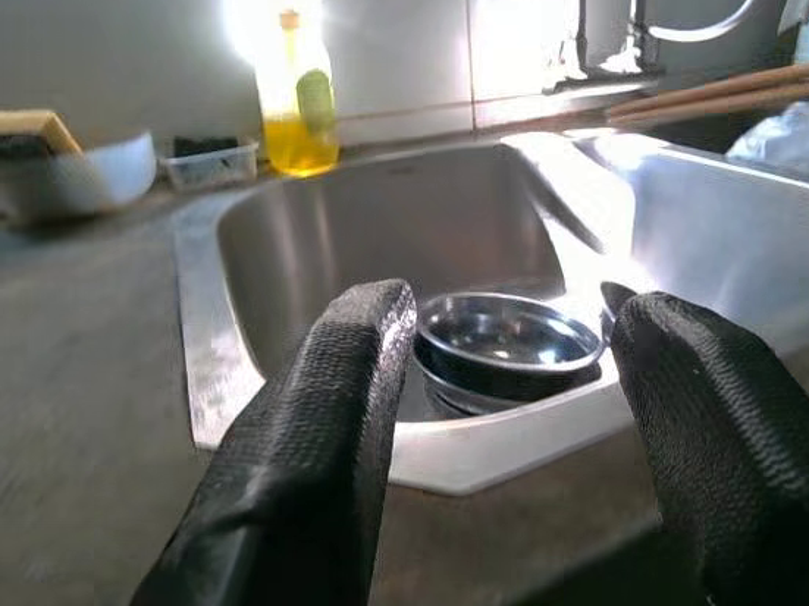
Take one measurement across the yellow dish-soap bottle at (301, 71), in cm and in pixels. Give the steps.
Real size: about 6.8 cm
Opposite edges: (258, 78), (329, 68)
Size in the image = sqrt((329 - 258)^2 + (78 - 68)^2) = 72 px
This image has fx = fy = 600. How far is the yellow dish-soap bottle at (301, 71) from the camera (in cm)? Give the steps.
Depth = focal length * real size / size in the image = 600 * 6.8 / 72 = 56.7 cm
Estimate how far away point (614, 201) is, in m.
0.659
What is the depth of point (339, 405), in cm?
6.4
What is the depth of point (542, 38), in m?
0.751
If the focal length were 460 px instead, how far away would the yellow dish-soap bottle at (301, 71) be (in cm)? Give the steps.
Depth = focal length * real size / size in the image = 460 * 6.8 / 72 = 43.4 cm
